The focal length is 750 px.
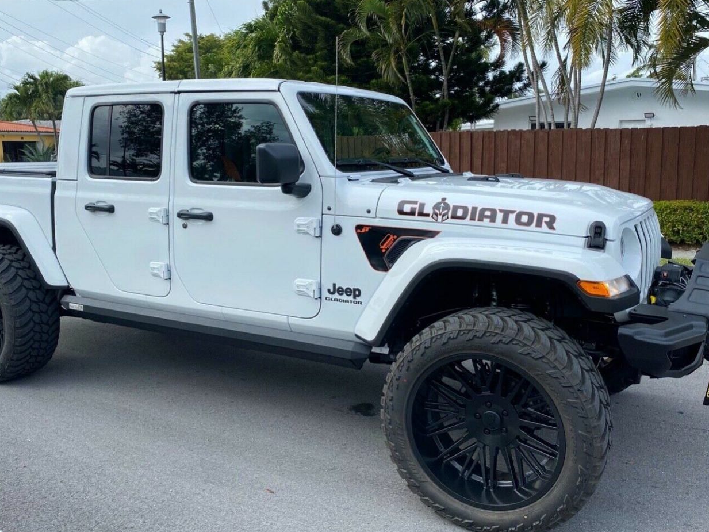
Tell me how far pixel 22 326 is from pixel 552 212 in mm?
3517

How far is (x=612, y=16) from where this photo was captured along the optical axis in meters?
10.4

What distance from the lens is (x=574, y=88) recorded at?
17490 mm

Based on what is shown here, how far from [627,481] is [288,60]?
21028 mm

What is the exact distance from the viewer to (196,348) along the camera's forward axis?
615 centimetres

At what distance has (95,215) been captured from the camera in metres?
4.64

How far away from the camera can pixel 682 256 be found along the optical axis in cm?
1126

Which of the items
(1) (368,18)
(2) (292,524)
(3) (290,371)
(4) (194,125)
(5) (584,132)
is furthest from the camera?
(1) (368,18)

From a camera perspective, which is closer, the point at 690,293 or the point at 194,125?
the point at 690,293

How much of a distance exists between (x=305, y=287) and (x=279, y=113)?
3.12 feet

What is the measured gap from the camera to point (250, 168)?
13.4 feet

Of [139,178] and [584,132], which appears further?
[584,132]

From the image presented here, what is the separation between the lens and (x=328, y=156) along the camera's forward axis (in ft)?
12.8

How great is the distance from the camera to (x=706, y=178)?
1273cm

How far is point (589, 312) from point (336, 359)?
4.17 feet

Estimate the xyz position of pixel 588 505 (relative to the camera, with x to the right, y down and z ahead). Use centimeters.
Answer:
(112, 115, 363)

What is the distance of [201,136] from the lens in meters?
4.27

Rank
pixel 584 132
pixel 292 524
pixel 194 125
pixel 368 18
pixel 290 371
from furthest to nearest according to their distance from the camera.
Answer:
1. pixel 368 18
2. pixel 584 132
3. pixel 290 371
4. pixel 194 125
5. pixel 292 524

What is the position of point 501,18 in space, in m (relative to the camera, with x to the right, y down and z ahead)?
(3.73, -6.31, 19.13)

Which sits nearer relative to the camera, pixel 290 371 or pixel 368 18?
pixel 290 371

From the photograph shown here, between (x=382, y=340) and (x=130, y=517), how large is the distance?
1434mm

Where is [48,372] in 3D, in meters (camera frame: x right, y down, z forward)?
(-2.27, 0.79, 5.48)

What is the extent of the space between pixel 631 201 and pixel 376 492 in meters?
1.97
